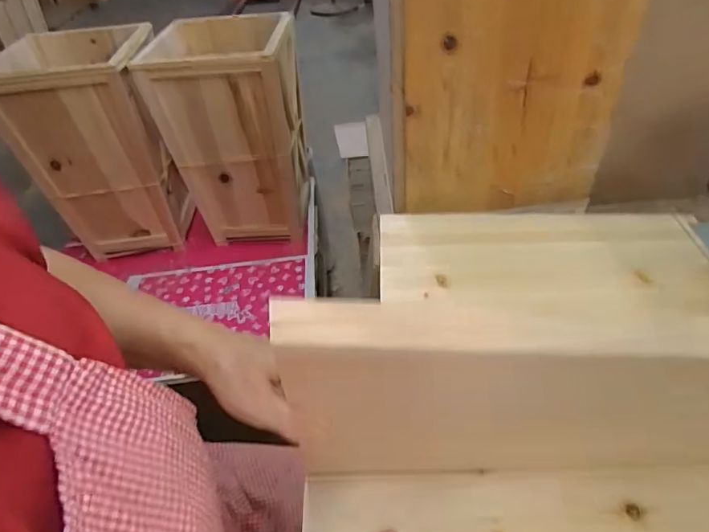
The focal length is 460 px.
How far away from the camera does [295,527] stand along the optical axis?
49.0 cm

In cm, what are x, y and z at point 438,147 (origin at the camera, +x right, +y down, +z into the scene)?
(11.8, -16.7, 62.1)

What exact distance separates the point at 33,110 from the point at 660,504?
103.3cm

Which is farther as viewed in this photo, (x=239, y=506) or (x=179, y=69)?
(x=179, y=69)

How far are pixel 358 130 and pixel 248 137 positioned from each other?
38.7 centimetres

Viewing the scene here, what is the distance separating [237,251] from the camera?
3.559 ft

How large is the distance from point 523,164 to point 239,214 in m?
0.637

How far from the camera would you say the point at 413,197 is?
69.3 centimetres

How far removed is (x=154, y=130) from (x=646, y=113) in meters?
0.840

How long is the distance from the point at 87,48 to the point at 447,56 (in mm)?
794

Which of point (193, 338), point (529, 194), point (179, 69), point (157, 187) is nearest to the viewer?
point (193, 338)

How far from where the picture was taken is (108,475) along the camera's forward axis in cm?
22.8

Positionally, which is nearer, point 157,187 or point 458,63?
point 458,63

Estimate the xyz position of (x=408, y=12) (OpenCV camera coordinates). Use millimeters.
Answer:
(61, -287, 491)

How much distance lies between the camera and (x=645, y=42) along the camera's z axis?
566 mm

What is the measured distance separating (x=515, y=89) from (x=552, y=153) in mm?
110

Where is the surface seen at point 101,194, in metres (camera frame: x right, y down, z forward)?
(-0.520, -0.153, 0.966)

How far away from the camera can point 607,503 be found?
15.57 inches

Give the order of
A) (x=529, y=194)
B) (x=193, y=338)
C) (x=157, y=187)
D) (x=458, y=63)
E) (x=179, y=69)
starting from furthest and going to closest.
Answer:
(x=157, y=187) > (x=179, y=69) > (x=529, y=194) > (x=458, y=63) > (x=193, y=338)

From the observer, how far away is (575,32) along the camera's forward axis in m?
0.509

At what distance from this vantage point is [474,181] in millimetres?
647

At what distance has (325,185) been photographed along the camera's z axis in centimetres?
204.2
